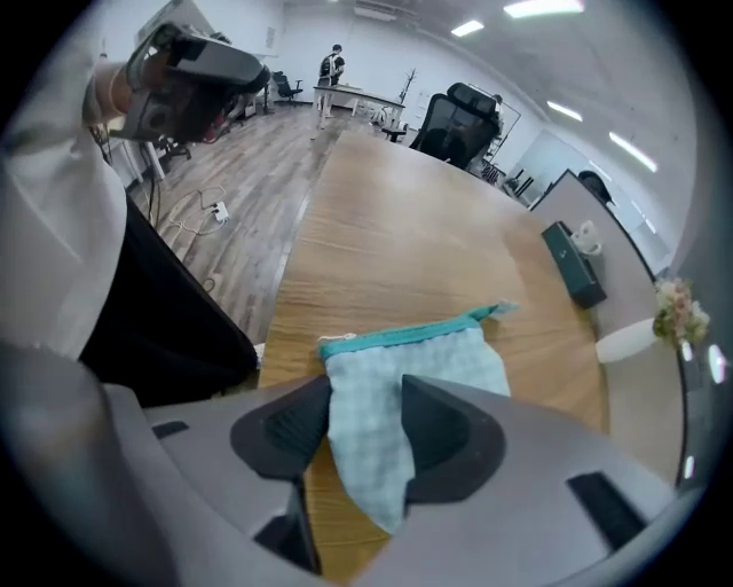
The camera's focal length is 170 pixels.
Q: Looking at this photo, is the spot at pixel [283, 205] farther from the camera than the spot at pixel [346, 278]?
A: Yes
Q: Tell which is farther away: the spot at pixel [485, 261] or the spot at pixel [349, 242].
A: The spot at pixel [485, 261]
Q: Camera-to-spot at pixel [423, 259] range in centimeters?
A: ~19.0 cm
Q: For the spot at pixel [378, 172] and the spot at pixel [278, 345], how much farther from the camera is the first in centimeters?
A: ~15.3 cm
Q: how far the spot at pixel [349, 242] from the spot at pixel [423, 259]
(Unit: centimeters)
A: ~8.4 cm
